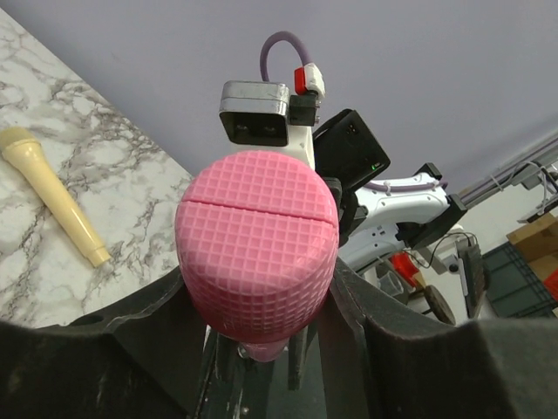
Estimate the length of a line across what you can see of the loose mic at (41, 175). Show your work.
Real size ≈ 23.3 cm
Edge pixels: (4, 129), (109, 259)
Size in pixels = √((109 - 4)² + (259 - 129)²) = 167 px
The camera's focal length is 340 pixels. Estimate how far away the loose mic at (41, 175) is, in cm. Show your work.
Depth = focal length · real size / size in pixels = 340 · 23.3 / 167 = 47.4 cm
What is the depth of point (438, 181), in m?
0.51
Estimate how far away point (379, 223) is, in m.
0.44
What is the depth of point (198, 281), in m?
0.08
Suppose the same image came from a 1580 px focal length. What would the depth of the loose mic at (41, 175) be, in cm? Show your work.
Depth = focal length · real size / size in pixels = 1580 · 23.3 / 167 = 220.4 cm
